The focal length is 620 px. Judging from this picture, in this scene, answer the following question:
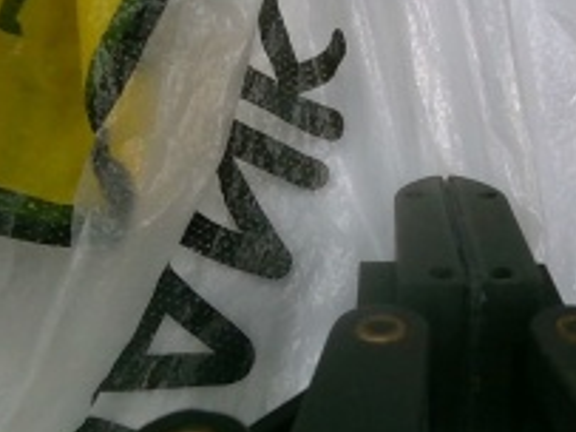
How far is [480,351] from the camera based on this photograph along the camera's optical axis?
0.077 m

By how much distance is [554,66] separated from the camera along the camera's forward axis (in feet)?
0.418

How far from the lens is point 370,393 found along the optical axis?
0.064 meters

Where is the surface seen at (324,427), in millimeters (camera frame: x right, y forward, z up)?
(4, 60, -20)

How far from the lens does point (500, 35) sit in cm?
13.6

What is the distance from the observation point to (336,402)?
63 millimetres

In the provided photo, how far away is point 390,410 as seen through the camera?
62 mm

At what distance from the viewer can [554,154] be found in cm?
12.1

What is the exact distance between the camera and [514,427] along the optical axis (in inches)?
3.09

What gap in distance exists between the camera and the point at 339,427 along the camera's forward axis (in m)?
0.060
